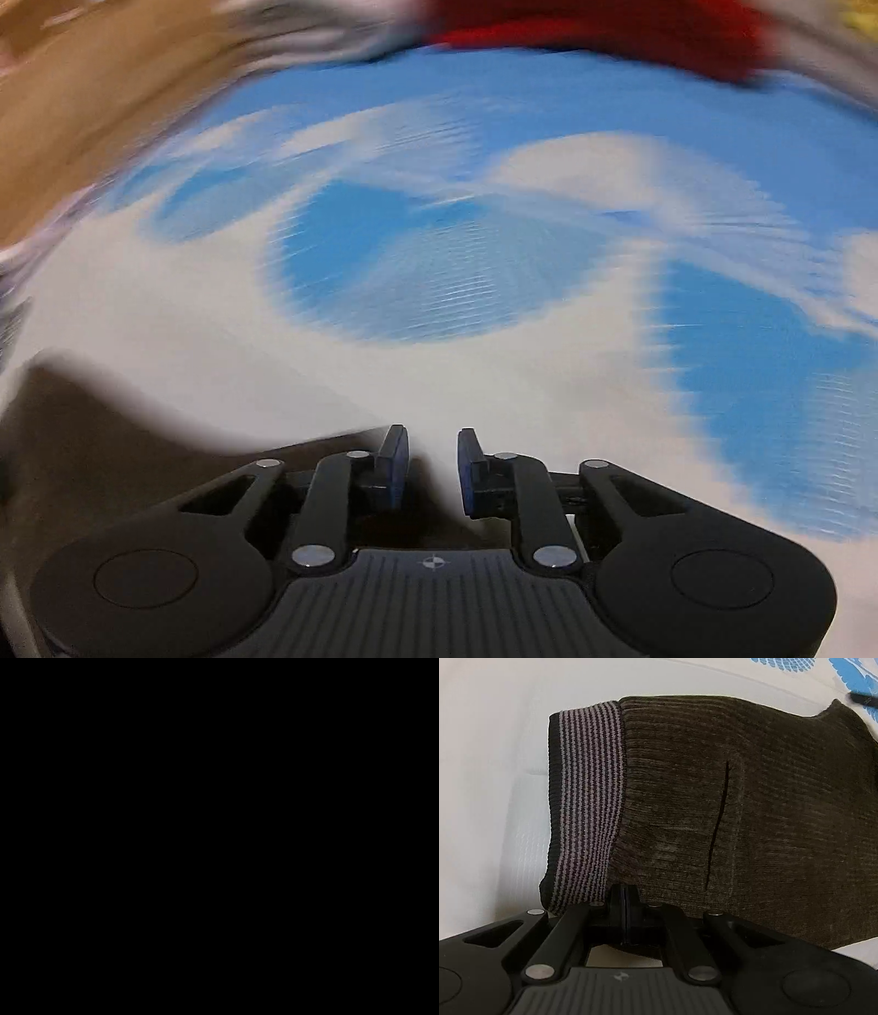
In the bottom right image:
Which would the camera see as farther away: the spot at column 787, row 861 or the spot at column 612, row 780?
the spot at column 787, row 861
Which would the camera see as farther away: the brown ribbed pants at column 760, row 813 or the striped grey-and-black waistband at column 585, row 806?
the brown ribbed pants
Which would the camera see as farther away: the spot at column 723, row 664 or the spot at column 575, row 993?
the spot at column 723, row 664
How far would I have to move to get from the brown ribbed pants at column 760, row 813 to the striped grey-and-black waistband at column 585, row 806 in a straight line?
13.4 centimeters
